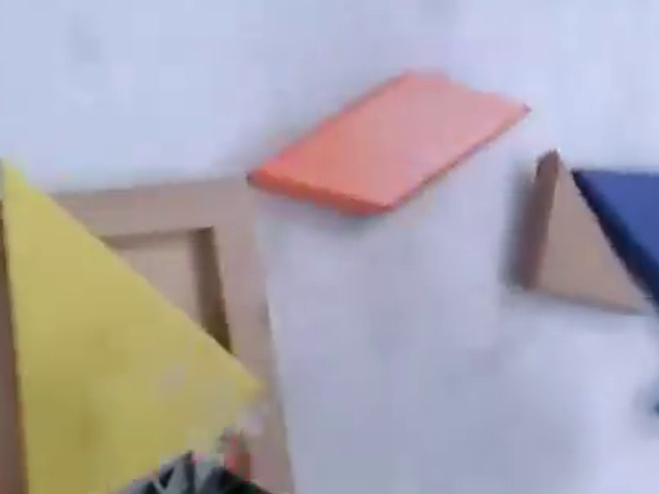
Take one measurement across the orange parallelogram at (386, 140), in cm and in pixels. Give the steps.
Real size ~ 2.5 cm
Edges: (359, 100), (419, 190)
Size in pixels = sqrt((419 - 359)**2 + (190 - 100)**2) = 108 px
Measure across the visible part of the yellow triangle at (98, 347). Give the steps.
Real size ~ 4.1 cm
Edges: (16, 355), (213, 338)
Size in pixels = sqrt((213 - 16)**2 + (355 - 338)**2) = 198 px
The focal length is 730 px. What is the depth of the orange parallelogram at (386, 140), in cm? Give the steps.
Depth = focal length * real size / size in pixels = 730 * 2.5 / 108 = 16.9 cm
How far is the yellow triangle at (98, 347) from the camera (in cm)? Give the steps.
Depth = focal length * real size / size in pixels = 730 * 4.1 / 198 = 15.1 cm
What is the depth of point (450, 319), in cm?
18.3
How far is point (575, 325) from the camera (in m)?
0.192
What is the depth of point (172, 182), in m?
0.158
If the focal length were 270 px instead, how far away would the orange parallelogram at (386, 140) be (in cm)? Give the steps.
Depth = focal length * real size / size in pixels = 270 * 2.5 / 108 = 6.2 cm
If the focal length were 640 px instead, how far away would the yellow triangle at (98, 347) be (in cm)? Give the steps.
Depth = focal length * real size / size in pixels = 640 * 4.1 / 198 = 13.3 cm
